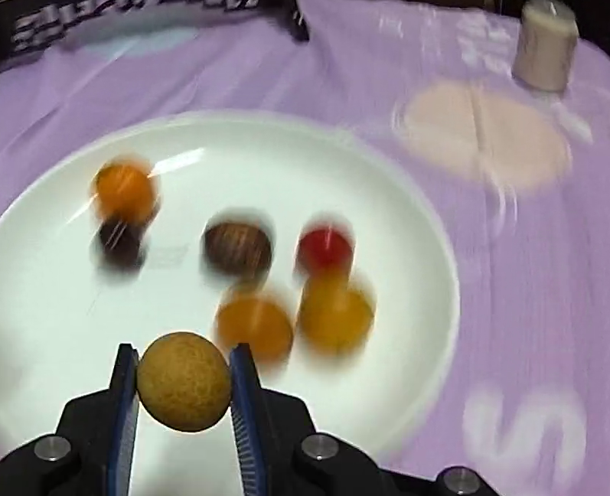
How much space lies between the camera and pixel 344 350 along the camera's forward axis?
21.3cm

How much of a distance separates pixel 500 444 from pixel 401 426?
69 millimetres

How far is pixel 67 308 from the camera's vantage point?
0.23m

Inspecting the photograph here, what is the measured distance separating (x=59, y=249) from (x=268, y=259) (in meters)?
0.13

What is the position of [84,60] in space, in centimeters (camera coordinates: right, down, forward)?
(-24.3, -21.7, 46.4)

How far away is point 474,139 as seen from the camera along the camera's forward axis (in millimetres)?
363

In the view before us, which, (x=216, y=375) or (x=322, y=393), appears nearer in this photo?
(x=216, y=375)

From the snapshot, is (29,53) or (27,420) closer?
(27,420)

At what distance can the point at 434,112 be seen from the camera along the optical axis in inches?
15.28

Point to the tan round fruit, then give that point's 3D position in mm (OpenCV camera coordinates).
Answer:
(183,381), at (-27, 31, 103)

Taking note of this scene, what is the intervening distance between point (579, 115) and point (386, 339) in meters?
0.35

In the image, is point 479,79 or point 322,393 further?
point 479,79

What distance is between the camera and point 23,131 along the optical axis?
1.141 feet

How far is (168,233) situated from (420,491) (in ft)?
0.74

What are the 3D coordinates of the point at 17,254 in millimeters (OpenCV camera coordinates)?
(-165, 4, 236)

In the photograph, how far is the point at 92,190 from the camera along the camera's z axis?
0.26m

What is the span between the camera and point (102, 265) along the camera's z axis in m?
0.25

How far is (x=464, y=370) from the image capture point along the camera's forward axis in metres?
0.23
